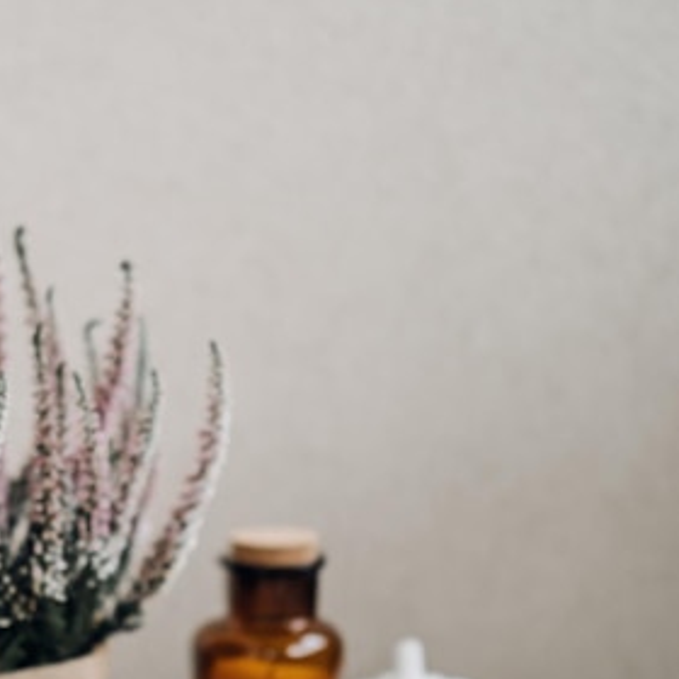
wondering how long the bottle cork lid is 1.6 inches
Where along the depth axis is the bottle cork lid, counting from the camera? 44.5 inches
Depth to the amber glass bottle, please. 44.7 inches
